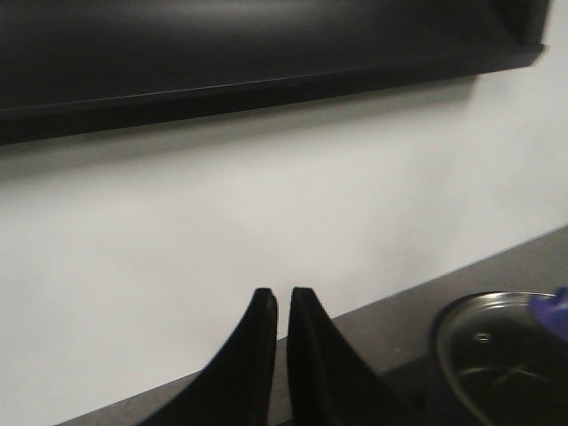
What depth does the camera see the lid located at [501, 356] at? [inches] 14 in
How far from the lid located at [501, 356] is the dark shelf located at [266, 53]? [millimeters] 302 mm
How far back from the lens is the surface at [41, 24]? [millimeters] 280 mm
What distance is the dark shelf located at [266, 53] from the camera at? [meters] 0.33 m
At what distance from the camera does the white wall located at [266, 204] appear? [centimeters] 45 cm
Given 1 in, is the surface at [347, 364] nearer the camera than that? no
